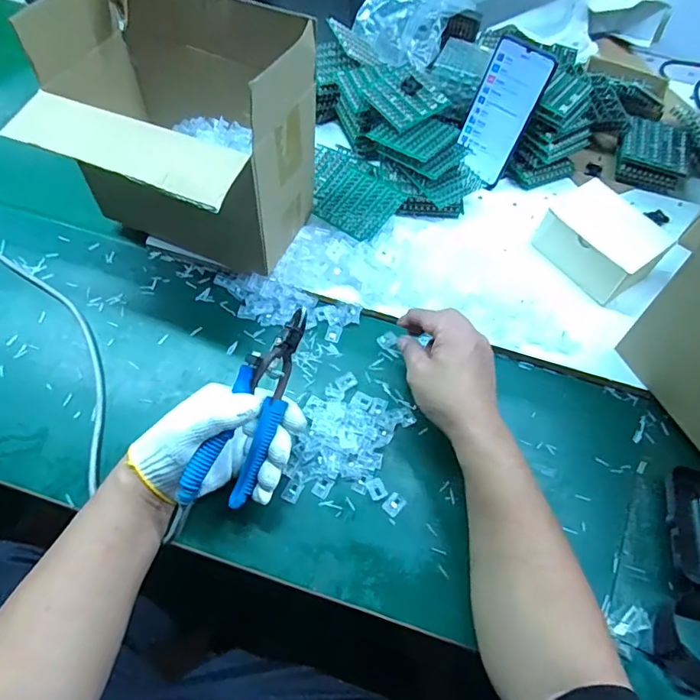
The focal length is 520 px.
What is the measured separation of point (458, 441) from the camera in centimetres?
45.5

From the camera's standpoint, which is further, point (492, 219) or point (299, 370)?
point (492, 219)

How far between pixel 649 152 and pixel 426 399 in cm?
49.2

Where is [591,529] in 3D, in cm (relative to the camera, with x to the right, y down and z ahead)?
(23.5, 17.5, 50.5)

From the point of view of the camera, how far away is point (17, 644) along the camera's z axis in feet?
1.248

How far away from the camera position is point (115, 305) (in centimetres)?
59.5

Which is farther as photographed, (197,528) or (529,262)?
(529,262)

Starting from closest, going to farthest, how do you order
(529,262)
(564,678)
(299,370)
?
(564,678) → (299,370) → (529,262)

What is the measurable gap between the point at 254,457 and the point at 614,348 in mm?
411

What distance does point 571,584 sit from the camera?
39.5 centimetres

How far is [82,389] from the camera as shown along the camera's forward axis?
54.7cm

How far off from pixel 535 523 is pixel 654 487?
0.186 metres

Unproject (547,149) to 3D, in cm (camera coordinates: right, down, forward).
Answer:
(25.0, -25.4, 66.0)

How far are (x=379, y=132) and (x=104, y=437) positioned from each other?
1.541 feet

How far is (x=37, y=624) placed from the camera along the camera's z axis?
15.36 inches

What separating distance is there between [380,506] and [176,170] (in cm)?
36.1

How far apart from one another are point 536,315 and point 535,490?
213mm

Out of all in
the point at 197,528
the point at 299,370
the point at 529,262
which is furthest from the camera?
the point at 529,262

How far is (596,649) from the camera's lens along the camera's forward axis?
0.384 metres

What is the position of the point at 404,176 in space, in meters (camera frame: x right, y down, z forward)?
(0.068, -0.216, 0.650)

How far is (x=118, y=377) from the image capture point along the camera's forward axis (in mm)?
555

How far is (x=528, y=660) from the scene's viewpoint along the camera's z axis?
40.5cm

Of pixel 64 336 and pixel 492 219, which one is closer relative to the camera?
pixel 64 336
